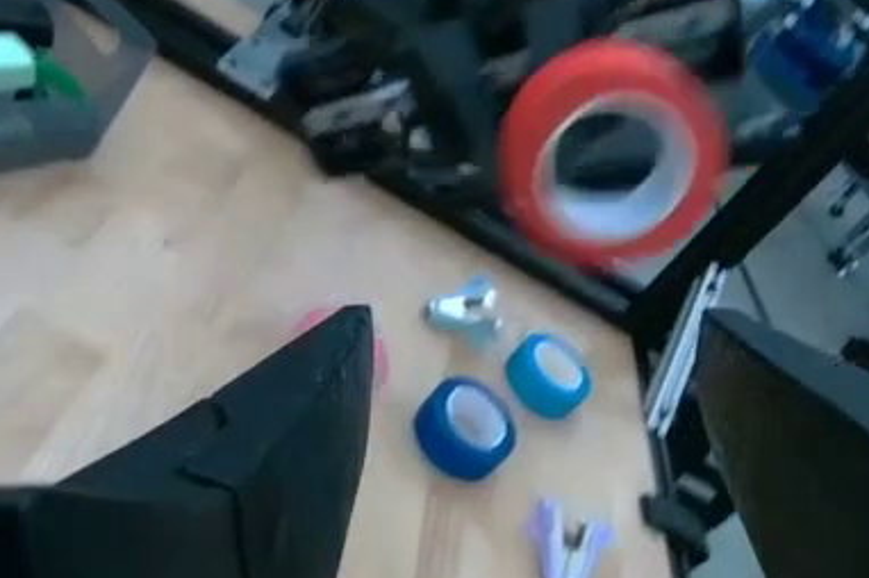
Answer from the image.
[request] Should the red tape roll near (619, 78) be slid right or left to be centred horizontally, assuming the camera doesn't move?
[reply] left
[request] Does the width of the red tape roll fall short of 11 cm? Write 1 for yes and 0 for no.
[reply] 1
